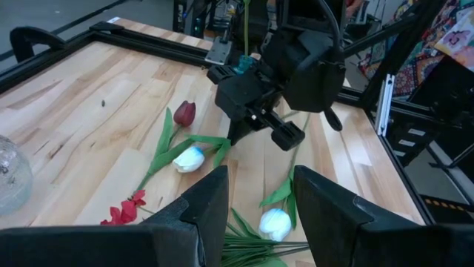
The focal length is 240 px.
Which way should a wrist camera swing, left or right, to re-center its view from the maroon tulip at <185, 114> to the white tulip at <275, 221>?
right
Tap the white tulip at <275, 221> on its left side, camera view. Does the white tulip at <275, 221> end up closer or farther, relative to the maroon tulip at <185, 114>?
farther
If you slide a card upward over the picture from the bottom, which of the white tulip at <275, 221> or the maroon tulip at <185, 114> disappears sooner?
the white tulip
